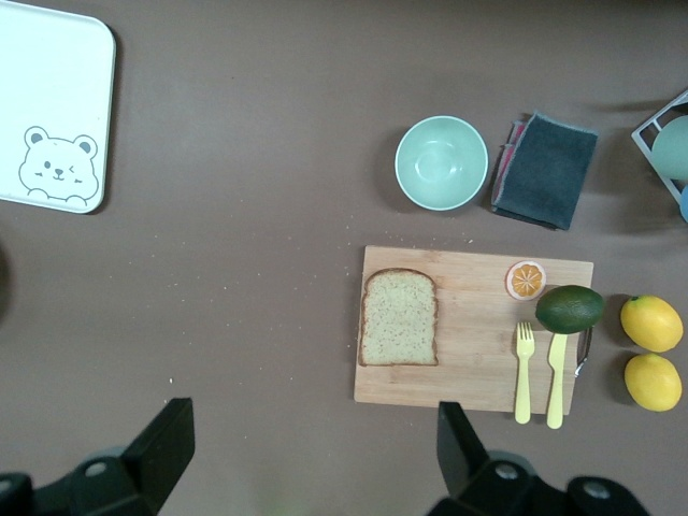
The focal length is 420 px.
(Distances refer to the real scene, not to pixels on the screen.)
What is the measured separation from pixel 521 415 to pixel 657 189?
378 millimetres

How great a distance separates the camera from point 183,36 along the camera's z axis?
22.28 inches

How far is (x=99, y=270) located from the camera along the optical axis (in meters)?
0.618

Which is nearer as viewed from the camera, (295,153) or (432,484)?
(295,153)

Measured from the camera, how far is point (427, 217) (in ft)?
1.959

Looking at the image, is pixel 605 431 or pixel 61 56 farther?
pixel 605 431

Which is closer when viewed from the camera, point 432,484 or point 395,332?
point 395,332

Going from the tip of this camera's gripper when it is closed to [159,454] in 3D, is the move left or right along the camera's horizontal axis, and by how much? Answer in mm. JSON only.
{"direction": "left", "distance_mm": 45}

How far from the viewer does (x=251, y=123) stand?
582mm

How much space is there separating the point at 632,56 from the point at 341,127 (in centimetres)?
40.6

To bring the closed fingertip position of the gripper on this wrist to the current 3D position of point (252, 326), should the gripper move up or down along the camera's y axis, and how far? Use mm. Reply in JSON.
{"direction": "down", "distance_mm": 40}

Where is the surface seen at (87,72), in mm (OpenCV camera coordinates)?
(-359, -259, 570)

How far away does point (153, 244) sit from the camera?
2.004ft

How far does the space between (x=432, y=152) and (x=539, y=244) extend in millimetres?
206

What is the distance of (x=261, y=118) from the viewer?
581 millimetres

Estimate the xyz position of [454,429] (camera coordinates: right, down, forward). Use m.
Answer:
(0.033, 0.052, 0.126)

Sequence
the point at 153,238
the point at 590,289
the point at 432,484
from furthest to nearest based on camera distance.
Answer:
the point at 432,484 > the point at 153,238 > the point at 590,289

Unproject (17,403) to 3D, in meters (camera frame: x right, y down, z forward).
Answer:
(-0.521, 0.228, 0.653)

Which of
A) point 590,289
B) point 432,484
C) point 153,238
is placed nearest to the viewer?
point 590,289

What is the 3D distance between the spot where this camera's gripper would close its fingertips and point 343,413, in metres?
0.513

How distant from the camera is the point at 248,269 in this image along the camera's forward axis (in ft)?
2.013

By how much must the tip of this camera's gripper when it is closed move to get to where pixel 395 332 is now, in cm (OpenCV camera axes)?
(8.1, 4.7, 44.5)

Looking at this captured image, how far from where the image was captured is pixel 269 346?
0.631m

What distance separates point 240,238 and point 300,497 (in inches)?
16.84

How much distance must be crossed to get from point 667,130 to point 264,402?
2.162ft

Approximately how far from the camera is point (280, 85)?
1.881ft

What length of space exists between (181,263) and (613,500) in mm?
607
